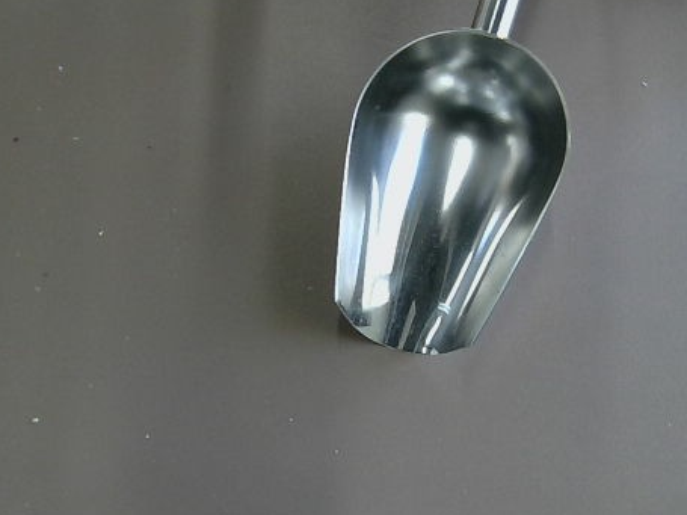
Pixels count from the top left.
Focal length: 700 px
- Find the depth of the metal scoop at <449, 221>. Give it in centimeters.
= 31.9
